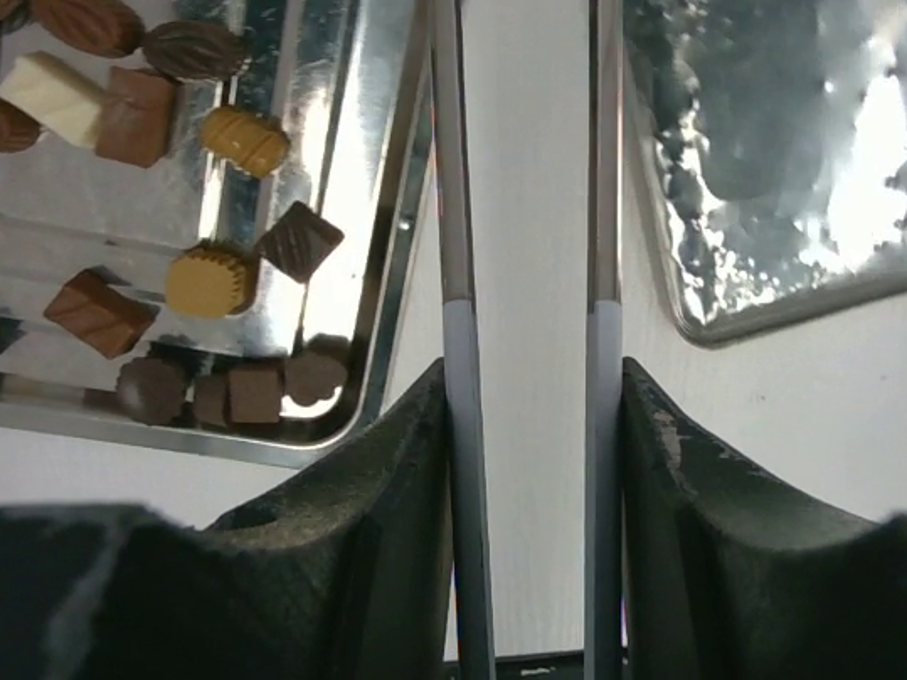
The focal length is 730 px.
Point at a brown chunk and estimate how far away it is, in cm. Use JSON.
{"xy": [106, 318], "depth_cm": 29.4}
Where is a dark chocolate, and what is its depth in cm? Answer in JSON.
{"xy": [300, 241], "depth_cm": 30.0}
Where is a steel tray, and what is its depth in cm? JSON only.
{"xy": [830, 103], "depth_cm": 32.3}
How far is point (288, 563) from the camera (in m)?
0.045
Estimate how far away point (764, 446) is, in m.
0.369
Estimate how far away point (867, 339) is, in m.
0.360
